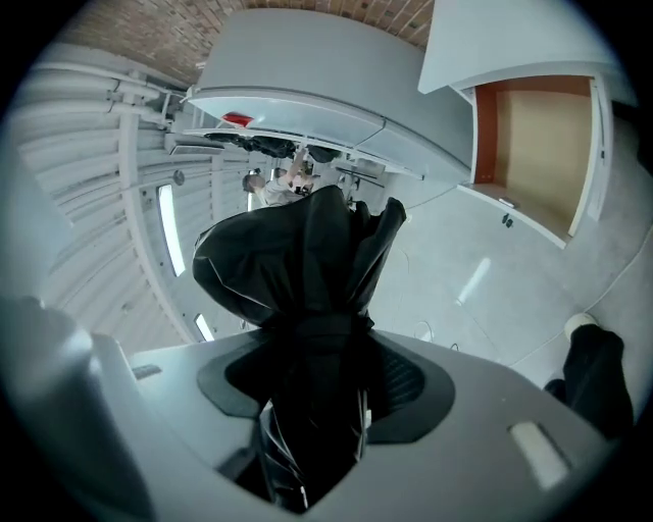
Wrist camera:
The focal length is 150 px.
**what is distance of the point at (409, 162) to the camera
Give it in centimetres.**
88.6

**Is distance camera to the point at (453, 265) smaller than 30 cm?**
No.

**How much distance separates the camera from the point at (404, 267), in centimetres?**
127.1

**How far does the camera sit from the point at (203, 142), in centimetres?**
161.9

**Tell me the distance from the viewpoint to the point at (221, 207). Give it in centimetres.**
294.3

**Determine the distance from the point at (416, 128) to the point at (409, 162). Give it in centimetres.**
41.6

